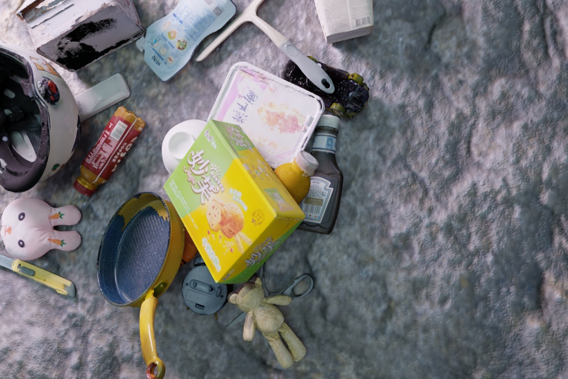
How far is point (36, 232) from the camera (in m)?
0.903
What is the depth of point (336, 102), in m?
0.798
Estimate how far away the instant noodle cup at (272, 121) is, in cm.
82.5
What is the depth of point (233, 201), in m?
0.725
